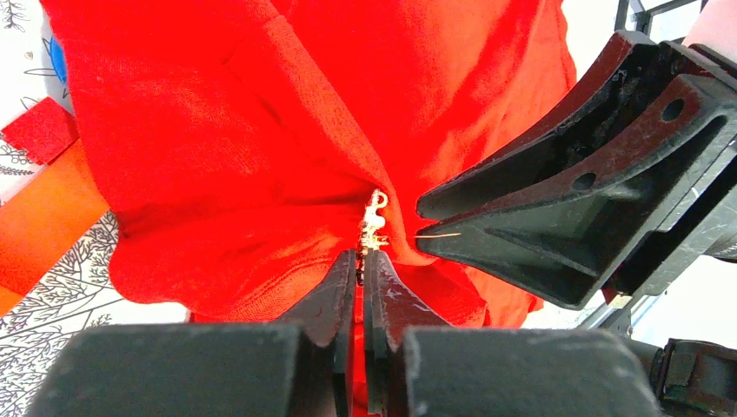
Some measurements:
What's the range from the camera to the point at (254, 88) (metres)? Leave out the unit. Answer: 0.156
So how far is the point at (591, 127) from the point at (537, 244) (metres)? Leave out the unit. Answer: 0.056
Give me the depth of the point at (36, 241). [metres] Leave out the unit. Answer: 0.137
What depth would a depth sensor at the camera report for the point at (455, 298) (metres)? Leave out the unit. Answer: 0.213
Which has the larger depth value, the point at (591, 127) or the point at (708, 225)? Answer: point at (591, 127)
What depth does the camera see the point at (537, 244) at (metres)? Leave out the unit. Answer: 0.159
